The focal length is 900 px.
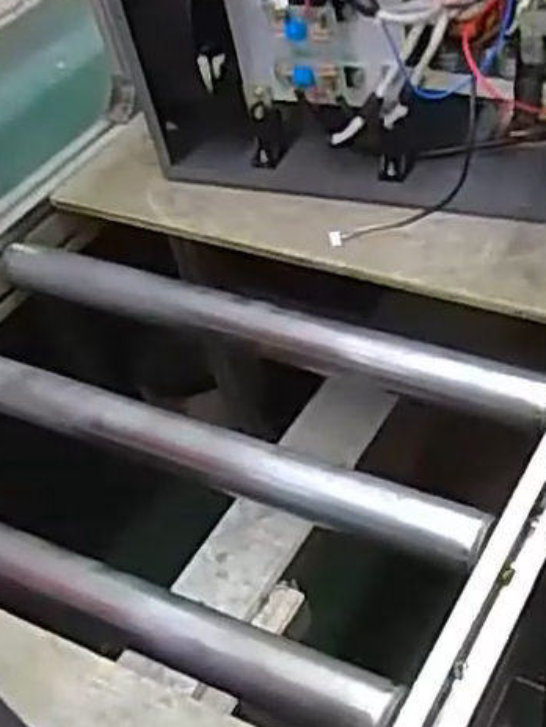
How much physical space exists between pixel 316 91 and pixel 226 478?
38.9cm

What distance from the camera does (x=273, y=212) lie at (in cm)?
92.3

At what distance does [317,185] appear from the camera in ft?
3.175

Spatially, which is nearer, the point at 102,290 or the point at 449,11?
the point at 449,11

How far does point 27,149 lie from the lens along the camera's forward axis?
3.809 feet

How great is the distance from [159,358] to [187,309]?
756mm

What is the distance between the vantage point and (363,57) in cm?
86.3

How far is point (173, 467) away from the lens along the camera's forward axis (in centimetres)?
75.1

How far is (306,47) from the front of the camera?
0.877m

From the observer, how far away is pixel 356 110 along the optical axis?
2.891ft

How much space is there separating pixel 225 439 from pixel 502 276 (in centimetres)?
27.9

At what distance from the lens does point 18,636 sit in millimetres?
611

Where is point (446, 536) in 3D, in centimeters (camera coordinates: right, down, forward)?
(12.4, 12.4, 62.6)

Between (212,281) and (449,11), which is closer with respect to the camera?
(449,11)

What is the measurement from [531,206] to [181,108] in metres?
0.358

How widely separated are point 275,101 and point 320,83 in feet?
0.251

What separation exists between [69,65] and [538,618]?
0.920 metres

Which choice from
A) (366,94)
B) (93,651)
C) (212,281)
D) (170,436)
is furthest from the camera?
(212,281)

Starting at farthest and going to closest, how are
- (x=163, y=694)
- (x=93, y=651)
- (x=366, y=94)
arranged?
(x=366, y=94) > (x=93, y=651) > (x=163, y=694)

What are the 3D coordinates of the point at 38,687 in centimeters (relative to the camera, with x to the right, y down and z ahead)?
(-15.0, 20.9, 57.7)

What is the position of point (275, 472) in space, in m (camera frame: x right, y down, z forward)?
(0.002, 0.086, 0.701)

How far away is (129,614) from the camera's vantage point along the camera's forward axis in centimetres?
62.6

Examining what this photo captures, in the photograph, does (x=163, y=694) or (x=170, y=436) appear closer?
(x=163, y=694)
